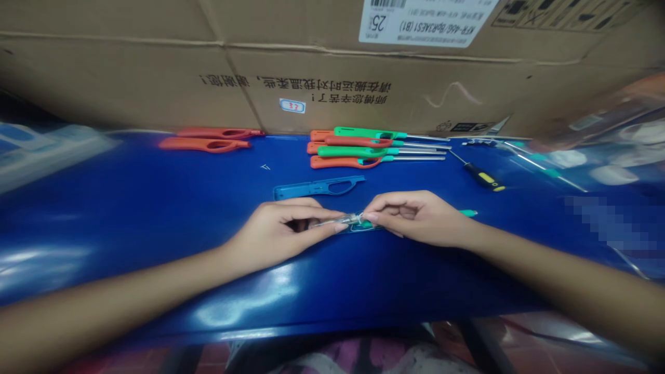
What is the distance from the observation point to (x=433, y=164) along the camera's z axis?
0.333m

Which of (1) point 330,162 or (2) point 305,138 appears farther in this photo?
(2) point 305,138

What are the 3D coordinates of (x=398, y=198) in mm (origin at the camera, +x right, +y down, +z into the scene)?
(70, 17, 194)

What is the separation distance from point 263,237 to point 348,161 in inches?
8.33

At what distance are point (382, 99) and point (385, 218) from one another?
268mm

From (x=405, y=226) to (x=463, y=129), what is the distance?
37.2 cm

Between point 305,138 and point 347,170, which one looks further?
point 305,138

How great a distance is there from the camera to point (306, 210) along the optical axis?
180 mm

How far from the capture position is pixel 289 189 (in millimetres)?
266

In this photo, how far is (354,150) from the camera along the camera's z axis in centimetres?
29.3

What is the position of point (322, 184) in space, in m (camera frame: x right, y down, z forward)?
(-0.025, -0.006, 0.276)

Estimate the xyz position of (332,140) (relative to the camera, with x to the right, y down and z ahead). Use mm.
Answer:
(-9, -111, 298)

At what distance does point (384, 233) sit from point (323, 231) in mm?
85

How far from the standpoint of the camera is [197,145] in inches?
11.83

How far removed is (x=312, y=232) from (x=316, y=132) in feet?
0.883

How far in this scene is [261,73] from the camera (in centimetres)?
24.3

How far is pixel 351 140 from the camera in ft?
1.002

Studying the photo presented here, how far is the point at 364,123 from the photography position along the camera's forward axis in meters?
0.338

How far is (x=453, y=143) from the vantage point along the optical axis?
0.382 metres

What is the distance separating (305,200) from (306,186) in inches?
2.92
